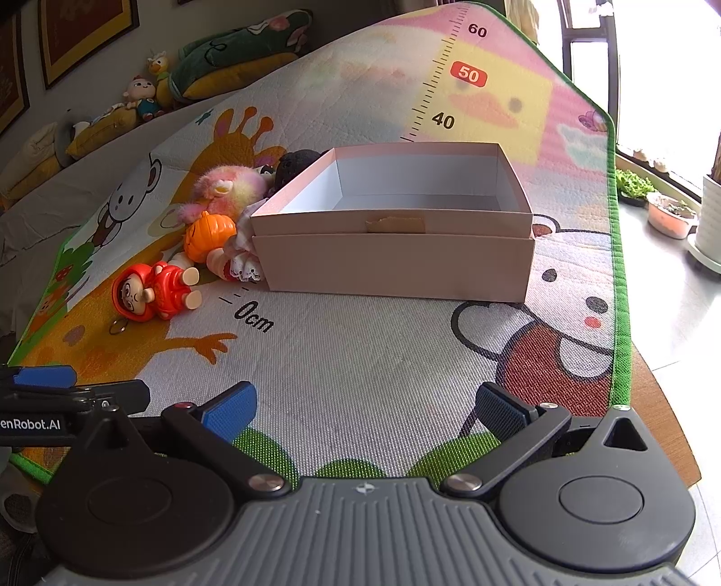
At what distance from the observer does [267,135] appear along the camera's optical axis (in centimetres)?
46.6

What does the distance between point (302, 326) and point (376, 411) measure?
8.9cm

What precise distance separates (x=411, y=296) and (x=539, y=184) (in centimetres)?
26.4

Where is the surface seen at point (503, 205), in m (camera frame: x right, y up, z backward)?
(0.139, 0.100, -0.310)

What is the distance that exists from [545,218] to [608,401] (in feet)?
0.753

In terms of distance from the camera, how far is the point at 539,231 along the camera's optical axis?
29.4cm

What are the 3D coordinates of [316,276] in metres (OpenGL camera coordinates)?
(-0.037, 0.021, -0.249)

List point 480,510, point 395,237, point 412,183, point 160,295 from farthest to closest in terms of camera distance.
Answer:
point 412,183 → point 160,295 → point 395,237 → point 480,510

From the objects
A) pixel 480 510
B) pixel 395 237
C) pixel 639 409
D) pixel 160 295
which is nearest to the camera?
pixel 480 510

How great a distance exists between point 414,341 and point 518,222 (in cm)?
9.8

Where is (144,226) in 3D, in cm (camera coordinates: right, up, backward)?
(-40.2, 14.2, -50.5)

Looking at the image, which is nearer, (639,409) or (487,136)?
(639,409)

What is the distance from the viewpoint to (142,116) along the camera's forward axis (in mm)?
957

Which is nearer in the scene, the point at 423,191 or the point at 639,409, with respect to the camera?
the point at 639,409

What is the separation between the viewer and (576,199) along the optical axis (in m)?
0.330

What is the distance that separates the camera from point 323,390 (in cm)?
18.9

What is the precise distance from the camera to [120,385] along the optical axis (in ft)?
0.466

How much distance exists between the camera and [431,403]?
171 millimetres

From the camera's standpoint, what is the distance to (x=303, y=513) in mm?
48

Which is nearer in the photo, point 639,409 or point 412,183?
point 639,409

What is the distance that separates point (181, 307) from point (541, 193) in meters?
0.401

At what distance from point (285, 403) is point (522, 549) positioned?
0.163m

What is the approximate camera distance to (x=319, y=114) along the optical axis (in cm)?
44.4
